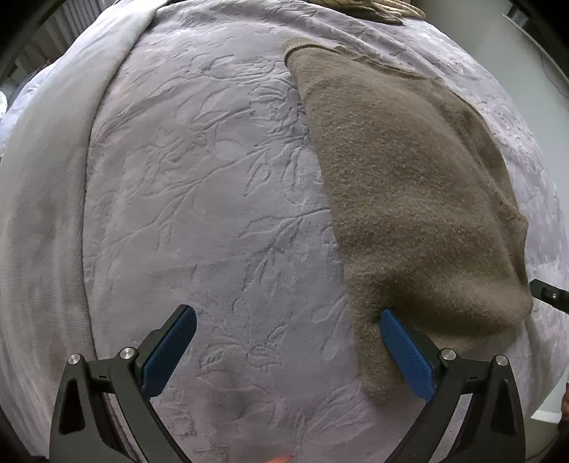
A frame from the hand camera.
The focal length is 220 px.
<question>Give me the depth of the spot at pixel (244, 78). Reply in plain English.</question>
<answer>The spot at pixel (244, 78) appears at a camera distance of 17.0 centimeters.</answer>
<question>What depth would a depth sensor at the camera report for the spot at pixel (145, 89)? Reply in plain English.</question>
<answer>From the viewpoint of this photo, the spot at pixel (145, 89) is 17.2 centimeters away.</answer>
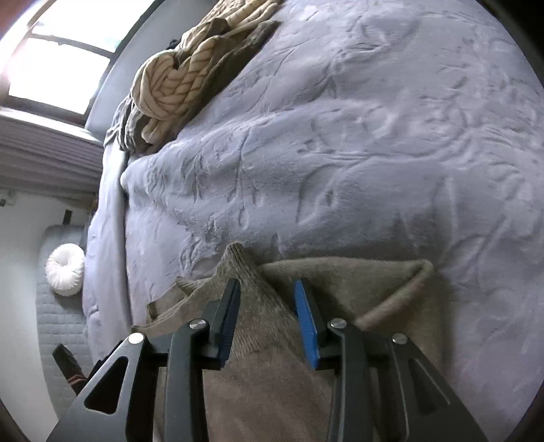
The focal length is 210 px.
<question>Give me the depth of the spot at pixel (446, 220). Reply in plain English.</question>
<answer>The spot at pixel (446, 220) appears at a camera distance of 7.9 centimeters.</answer>
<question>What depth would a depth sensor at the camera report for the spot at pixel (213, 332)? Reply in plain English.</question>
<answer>From the viewpoint of this photo, the spot at pixel (213, 332) is 7.6 centimeters away.</answer>
